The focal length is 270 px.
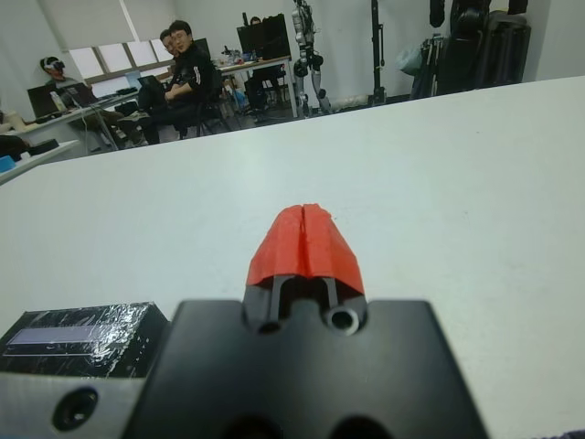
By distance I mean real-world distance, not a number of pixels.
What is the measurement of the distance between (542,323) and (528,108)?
41.8 centimetres

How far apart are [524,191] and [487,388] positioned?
195 mm

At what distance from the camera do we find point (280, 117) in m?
2.922

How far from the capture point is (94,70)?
8.739ft

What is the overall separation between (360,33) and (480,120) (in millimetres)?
2749

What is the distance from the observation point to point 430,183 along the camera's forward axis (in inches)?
11.09

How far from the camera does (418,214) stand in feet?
0.795

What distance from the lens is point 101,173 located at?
1.760 feet

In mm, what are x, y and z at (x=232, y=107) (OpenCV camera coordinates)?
(-746, -1400, 2950)

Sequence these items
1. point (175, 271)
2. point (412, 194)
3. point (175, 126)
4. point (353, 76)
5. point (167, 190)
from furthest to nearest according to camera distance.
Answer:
point (353, 76) > point (175, 126) > point (167, 190) > point (412, 194) > point (175, 271)

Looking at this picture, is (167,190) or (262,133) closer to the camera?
(167,190)

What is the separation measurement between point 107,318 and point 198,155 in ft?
1.327

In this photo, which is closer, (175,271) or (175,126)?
(175,271)

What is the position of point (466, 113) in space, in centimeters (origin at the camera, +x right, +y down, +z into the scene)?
(26.2, -19.5, 43.1)

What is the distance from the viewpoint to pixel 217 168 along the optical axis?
0.436m

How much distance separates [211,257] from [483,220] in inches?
9.09

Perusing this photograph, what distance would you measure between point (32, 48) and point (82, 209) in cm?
277.9

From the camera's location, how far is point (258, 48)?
8.760ft

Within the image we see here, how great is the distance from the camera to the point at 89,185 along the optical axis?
0.487m

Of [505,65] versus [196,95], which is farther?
[196,95]

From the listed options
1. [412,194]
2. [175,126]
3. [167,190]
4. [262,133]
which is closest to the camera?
[412,194]

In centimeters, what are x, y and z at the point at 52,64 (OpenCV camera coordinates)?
(-200.6, -138.8, 211.9)

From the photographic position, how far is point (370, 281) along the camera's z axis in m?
0.189
